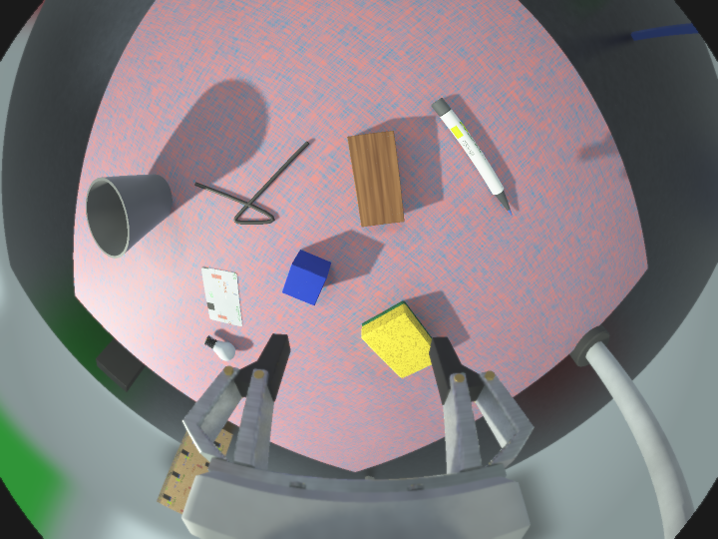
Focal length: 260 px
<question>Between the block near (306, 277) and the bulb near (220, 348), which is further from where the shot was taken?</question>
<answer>I'd go with the bulb.</answer>
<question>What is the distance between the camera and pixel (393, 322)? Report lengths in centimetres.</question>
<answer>Estimated at 28.4 cm.</answer>
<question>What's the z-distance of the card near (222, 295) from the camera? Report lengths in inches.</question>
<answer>That's 12.1 in.</answer>
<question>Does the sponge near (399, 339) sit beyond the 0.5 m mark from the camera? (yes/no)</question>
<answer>No.</answer>
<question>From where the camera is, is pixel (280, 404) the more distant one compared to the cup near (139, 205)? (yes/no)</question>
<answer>Yes.</answer>
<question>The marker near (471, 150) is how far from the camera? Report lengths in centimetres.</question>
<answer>21.1 cm, roughly.</answer>
